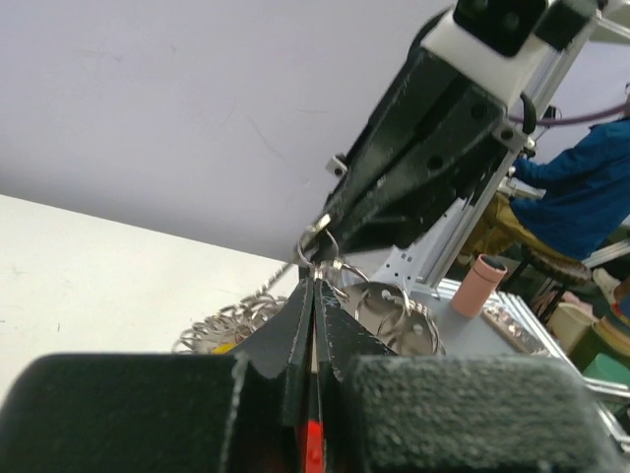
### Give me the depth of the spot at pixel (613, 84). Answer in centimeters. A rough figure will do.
230

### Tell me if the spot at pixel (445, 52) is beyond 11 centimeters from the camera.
Yes.

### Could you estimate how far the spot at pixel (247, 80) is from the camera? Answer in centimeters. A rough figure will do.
68

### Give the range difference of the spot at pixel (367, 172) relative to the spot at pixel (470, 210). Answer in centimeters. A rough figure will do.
-62

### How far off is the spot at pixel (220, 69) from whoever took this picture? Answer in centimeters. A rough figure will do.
67

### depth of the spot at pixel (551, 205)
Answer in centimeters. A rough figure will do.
175

